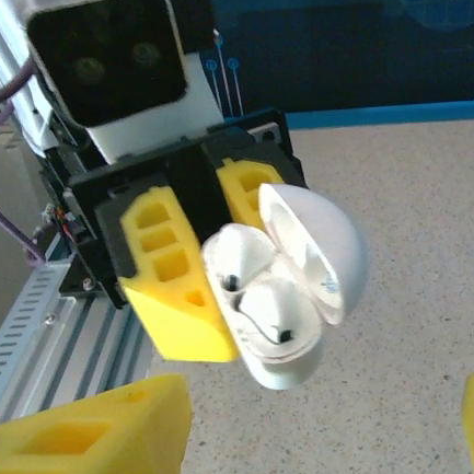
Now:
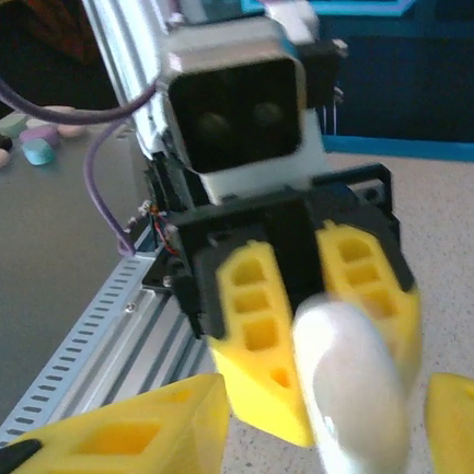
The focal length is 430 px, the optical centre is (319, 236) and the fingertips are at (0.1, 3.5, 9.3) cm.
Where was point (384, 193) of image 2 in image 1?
[281, 134]
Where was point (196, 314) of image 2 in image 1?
[112, 282]
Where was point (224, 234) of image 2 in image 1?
[124, 187]
